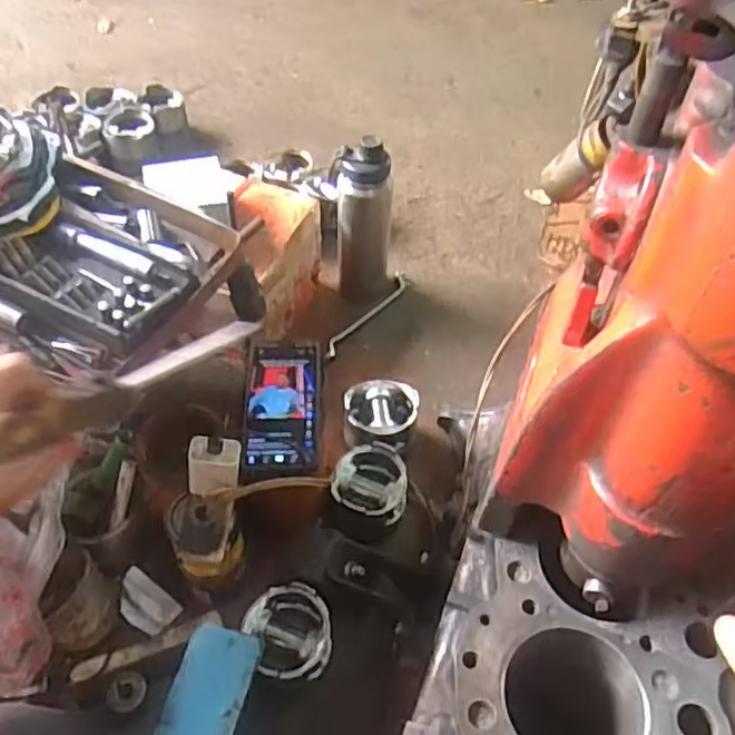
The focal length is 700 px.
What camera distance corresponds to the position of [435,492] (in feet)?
3.103

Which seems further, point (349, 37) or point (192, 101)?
point (349, 37)

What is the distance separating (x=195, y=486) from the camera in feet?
2.199

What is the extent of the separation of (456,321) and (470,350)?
61 millimetres

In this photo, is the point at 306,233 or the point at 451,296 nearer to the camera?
the point at 306,233

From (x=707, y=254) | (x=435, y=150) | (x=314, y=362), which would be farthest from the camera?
(x=435, y=150)

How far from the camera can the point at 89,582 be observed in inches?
29.17

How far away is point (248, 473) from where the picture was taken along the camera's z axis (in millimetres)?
692

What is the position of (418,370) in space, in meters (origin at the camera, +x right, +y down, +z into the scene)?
(0.075, 0.004, 1.030)

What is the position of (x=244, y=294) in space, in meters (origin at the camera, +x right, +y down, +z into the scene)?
(-0.120, -0.071, 0.682)

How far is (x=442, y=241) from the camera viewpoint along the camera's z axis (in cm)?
121.6

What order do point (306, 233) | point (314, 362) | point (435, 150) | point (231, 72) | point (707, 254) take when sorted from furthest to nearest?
point (231, 72) > point (435, 150) > point (306, 233) > point (314, 362) > point (707, 254)

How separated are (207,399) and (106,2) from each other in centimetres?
138.1

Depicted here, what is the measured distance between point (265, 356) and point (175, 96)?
0.790m

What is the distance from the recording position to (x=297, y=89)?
1502 millimetres

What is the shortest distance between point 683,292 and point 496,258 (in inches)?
35.01

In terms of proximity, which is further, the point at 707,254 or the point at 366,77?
the point at 366,77

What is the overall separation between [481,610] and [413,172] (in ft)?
3.235

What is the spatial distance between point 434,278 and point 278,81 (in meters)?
0.668

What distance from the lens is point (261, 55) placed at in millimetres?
1589

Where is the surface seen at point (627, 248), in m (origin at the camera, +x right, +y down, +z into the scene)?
(0.134, -0.061, 0.360)

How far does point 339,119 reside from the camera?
4.738 feet

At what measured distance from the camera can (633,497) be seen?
0.399 m
